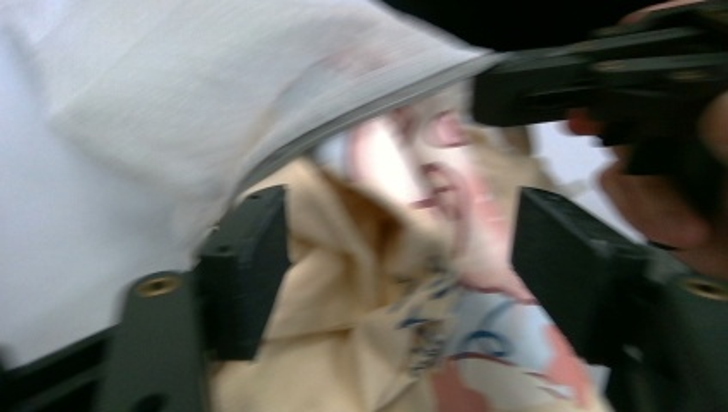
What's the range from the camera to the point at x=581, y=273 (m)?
0.074 meters
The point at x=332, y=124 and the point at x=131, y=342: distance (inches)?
4.2 inches
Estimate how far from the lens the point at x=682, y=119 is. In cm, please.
13.3 centimeters
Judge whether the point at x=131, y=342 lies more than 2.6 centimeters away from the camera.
yes
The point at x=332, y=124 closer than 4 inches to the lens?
no
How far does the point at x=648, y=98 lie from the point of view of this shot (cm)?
13.1 centimeters
